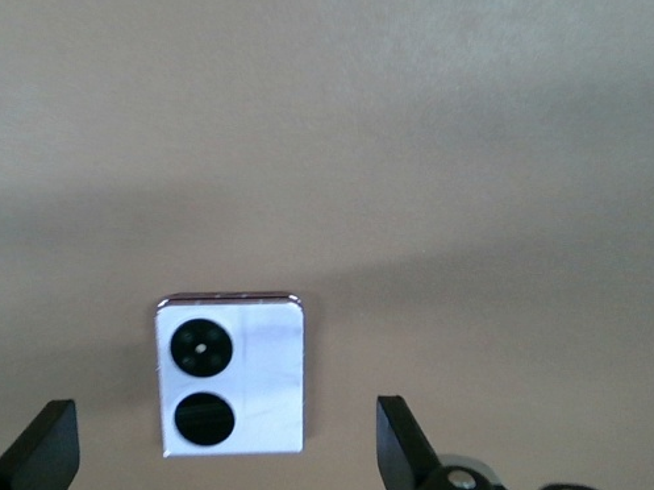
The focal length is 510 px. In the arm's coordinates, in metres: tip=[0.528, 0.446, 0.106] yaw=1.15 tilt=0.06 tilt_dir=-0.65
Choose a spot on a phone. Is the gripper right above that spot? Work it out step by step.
Phone: pixel (232, 377)
Spot straight below the gripper: (239, 315)
Gap right in the picture ≈ -0.004 m
Gap up in the picture ≈ -0.032 m
Picture right, in the arm's axes = (cos(yaw), sin(yaw)) = (cos(1.15), sin(1.15)) = (0.408, 0.913)
Picture up, in the arm's axes = (-sin(yaw), cos(yaw)) = (-0.913, 0.408)
Move = gap right × picture right + gap up × picture up = -0.004 × (0.408, 0.913) + (-0.032) × (-0.913, 0.408) = (0.028, -0.017) m
Goal = tip + move = (0.528, 0.446) + (0.028, -0.017) = (0.556, 0.429) m
Distance to move = √(0.028² + (-0.017)²) = 0.033 m
Lined up (within 0.02 m)? 0.033 ≥ 0.02, so no
